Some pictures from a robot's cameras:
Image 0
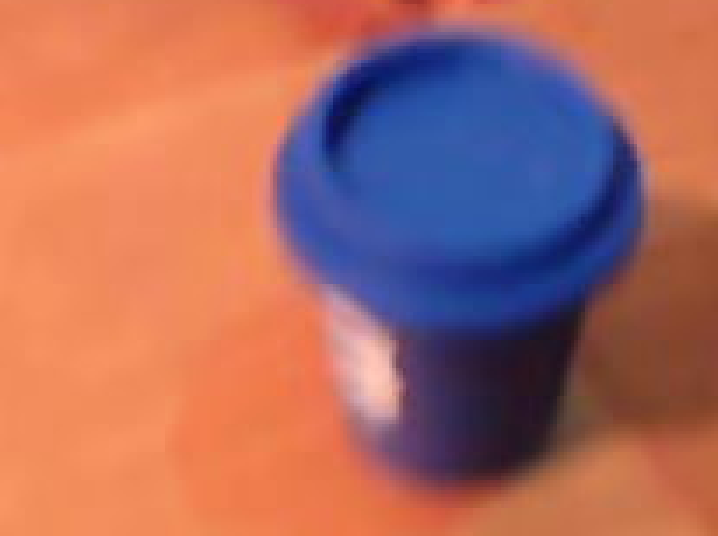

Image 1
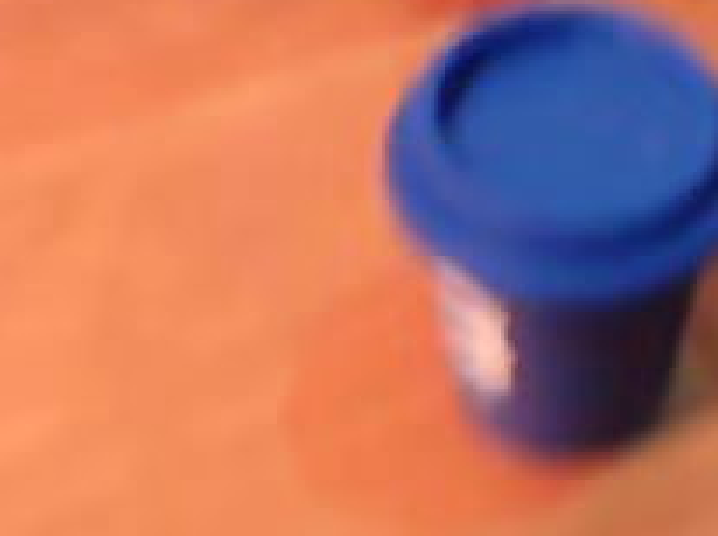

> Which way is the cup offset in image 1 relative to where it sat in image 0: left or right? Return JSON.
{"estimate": "right"}
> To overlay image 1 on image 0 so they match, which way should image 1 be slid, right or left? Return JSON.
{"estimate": "left"}
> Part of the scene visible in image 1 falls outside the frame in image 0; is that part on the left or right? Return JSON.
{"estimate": "left"}
